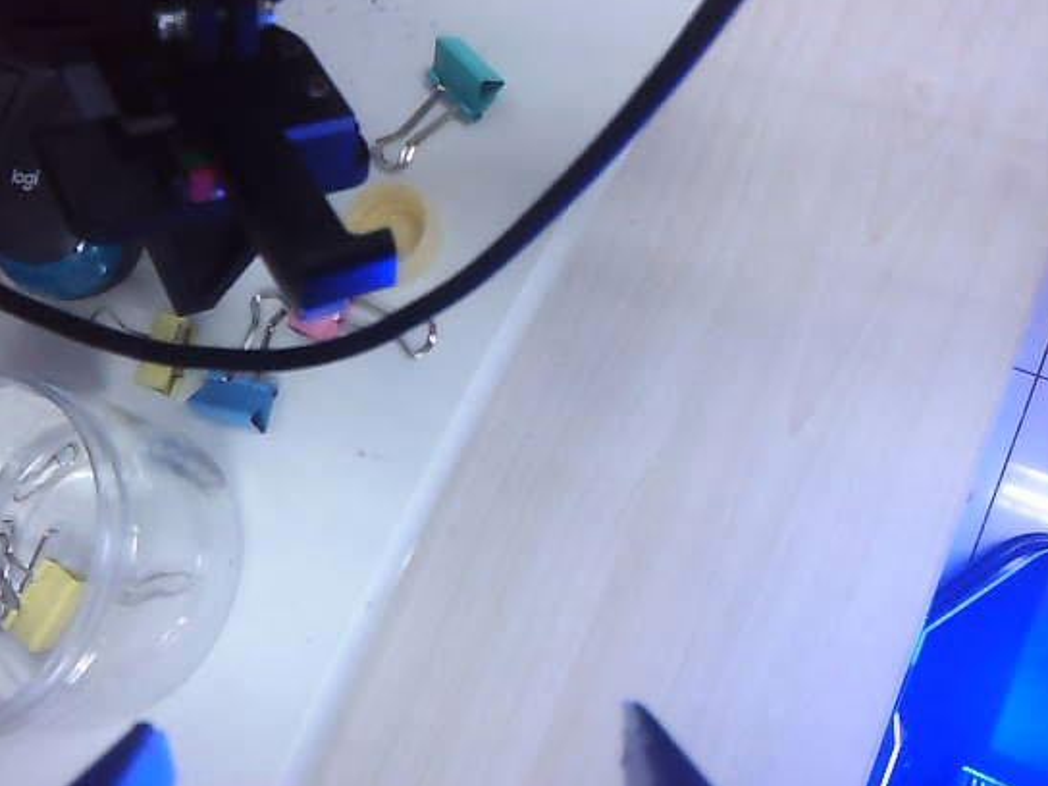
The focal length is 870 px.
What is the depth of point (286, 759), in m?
0.26
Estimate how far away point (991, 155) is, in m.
0.31
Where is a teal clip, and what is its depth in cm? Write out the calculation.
Position in the image: (467, 81)
Edges: (407, 167), (475, 53)
Span in pixels = √((475 − 407)² + (167 − 53)²) = 133 px
Physical span ≈ 4.4 cm
Depth = focal length × physical span / span in pixels = 870 × 4.4 / 133 = 28.8 cm
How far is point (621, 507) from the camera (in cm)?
31.4
